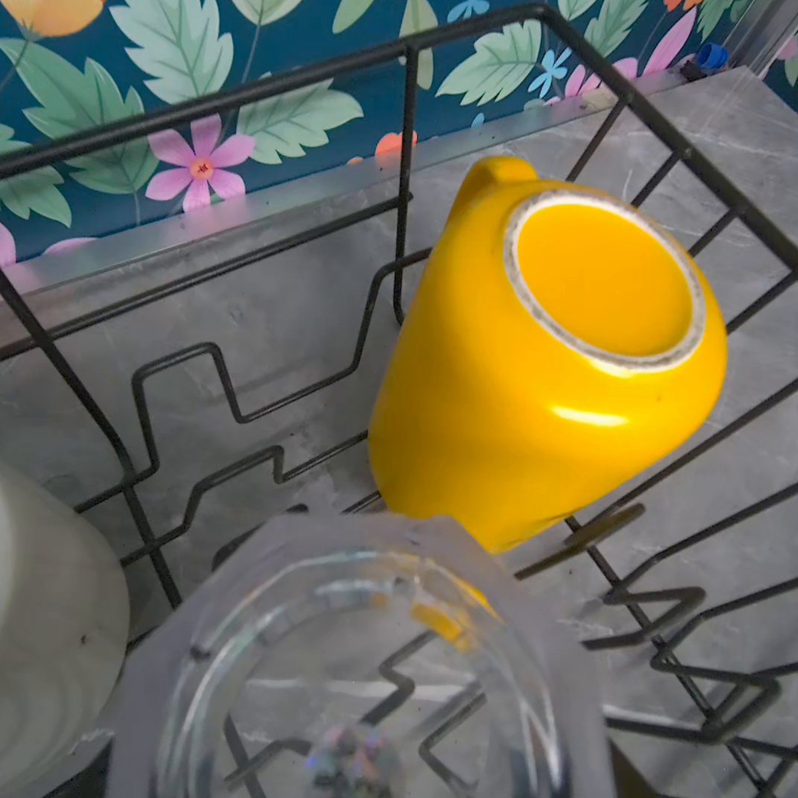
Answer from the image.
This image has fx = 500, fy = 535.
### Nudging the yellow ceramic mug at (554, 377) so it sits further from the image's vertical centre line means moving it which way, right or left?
right

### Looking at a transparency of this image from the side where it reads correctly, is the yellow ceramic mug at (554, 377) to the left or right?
right

